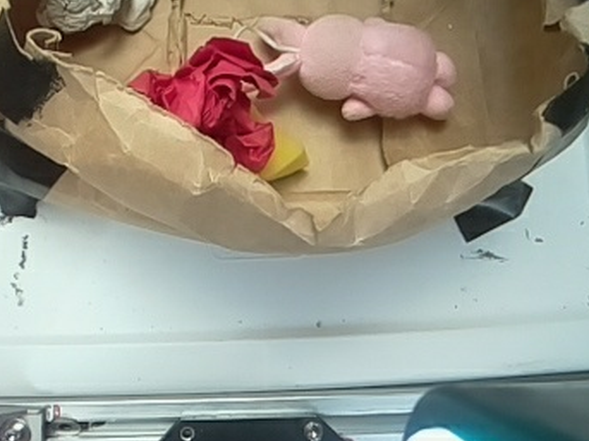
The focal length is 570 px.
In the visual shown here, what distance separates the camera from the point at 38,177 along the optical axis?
21.4 cm

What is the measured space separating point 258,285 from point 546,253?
15.0cm

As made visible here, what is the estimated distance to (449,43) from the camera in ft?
1.009

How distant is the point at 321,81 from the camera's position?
0.267 m

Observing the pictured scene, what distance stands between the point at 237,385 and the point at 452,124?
0.168 metres

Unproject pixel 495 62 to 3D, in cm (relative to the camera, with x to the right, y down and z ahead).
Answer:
(10.0, -7.8, 30.3)

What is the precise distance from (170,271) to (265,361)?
0.064 m

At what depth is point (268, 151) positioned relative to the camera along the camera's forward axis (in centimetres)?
24.0

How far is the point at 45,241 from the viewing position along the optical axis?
0.270 meters

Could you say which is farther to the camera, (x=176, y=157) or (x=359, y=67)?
(x=359, y=67)

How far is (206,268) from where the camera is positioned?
0.282 metres

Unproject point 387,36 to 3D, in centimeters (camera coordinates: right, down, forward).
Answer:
(4.1, -8.2, 26.5)

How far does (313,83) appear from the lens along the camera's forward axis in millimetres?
268

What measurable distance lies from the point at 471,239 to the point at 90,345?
0.200 metres

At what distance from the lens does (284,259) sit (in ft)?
0.949

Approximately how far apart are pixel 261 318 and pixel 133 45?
153 mm

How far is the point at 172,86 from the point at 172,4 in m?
0.085

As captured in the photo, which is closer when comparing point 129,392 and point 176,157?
point 176,157

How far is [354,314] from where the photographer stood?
11.51 inches

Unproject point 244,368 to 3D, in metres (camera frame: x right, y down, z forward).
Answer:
(-0.023, 0.073, 0.279)
